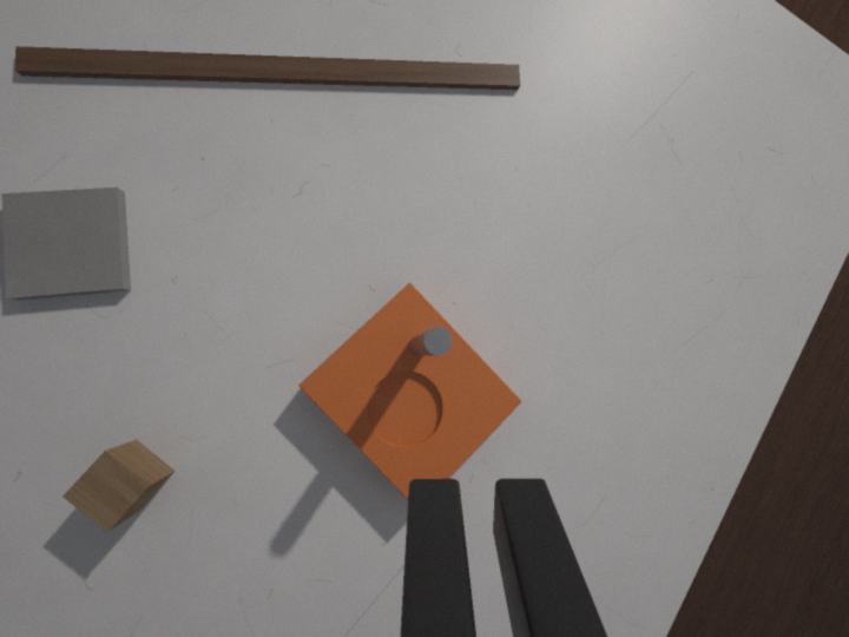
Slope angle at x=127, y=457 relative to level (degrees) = 90
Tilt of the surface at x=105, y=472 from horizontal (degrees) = 0
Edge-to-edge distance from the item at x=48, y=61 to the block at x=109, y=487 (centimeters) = 19.3
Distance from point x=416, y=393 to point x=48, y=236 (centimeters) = 20.0
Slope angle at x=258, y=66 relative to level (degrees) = 0
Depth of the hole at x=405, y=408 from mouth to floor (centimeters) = 0.3
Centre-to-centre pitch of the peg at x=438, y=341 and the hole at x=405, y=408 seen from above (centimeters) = 3.2
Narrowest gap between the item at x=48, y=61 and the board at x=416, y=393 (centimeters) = 11.9
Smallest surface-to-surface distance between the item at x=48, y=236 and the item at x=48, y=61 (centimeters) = 6.4
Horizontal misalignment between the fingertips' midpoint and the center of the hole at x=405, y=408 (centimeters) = 0.8
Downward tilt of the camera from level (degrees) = 81
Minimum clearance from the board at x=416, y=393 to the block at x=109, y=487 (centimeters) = 7.6
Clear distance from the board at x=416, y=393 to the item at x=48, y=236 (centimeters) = 10.1
